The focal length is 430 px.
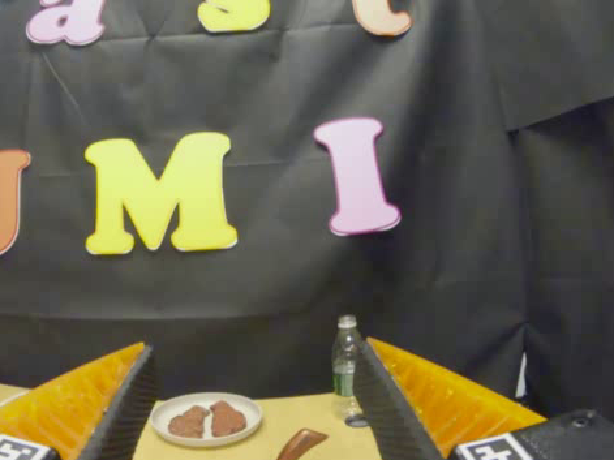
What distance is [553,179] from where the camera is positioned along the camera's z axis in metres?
0.865

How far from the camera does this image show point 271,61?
951 mm

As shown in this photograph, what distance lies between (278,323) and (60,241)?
54.3 cm

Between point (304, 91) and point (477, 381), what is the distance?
38.12 inches

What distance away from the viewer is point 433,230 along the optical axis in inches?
38.55

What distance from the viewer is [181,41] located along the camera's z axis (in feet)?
2.972

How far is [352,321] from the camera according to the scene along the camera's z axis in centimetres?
70.2

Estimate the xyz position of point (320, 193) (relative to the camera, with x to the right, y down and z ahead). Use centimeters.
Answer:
(3.0, -9.2, 93.5)

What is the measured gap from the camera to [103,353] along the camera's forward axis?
0.841 metres

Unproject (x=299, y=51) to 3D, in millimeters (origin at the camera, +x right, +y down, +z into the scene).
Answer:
(-9, -498, 949)

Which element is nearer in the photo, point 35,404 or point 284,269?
point 35,404

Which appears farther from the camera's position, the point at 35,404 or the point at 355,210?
the point at 355,210

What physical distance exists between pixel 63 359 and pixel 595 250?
4.061ft

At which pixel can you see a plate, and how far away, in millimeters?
(206,420), 671 millimeters

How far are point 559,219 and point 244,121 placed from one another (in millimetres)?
806

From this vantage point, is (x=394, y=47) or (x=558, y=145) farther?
(x=394, y=47)

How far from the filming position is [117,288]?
862 millimetres

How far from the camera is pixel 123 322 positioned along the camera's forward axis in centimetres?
85.5

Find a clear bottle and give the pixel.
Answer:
(343,372)
